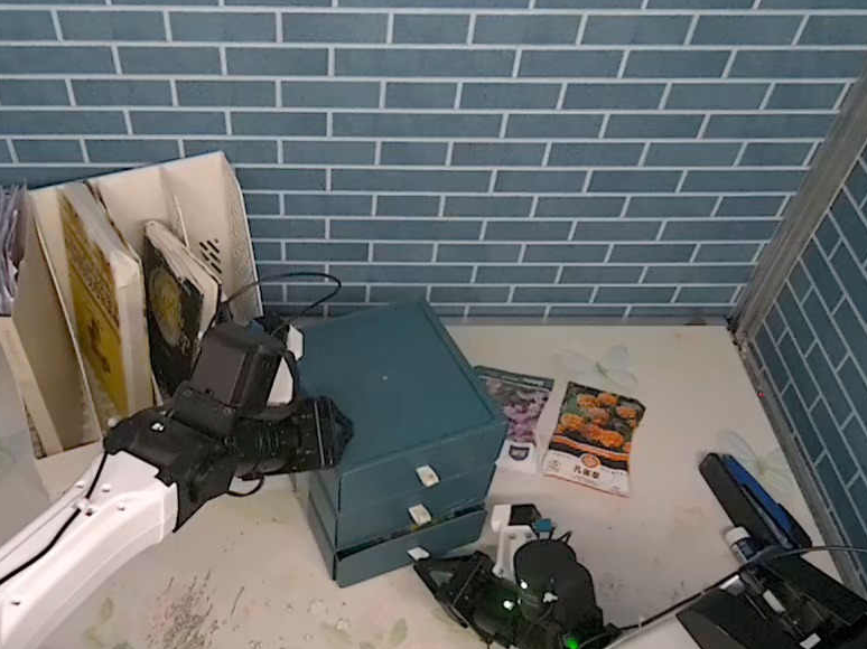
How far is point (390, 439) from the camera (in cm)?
82.2
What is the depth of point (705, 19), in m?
0.93
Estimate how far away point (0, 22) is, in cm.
92.7
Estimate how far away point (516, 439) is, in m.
1.09
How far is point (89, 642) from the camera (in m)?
0.92
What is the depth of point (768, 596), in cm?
57.4
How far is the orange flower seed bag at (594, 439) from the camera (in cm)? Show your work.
Edges: (552, 426), (636, 452)
True span ≈ 11.3 cm
Apparent span = √((636 − 552)² + (452 − 426)²) = 88 px
Focal length ≈ 820 px
Distance = focal length × true span / apparent span = 820 × 11.3 / 88 = 105.3 cm
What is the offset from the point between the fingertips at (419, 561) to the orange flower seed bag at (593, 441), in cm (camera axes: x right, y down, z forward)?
25.0, -12.7, 15.9
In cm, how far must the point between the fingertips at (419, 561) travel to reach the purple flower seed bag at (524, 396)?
32.1
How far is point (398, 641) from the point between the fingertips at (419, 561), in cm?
9.2
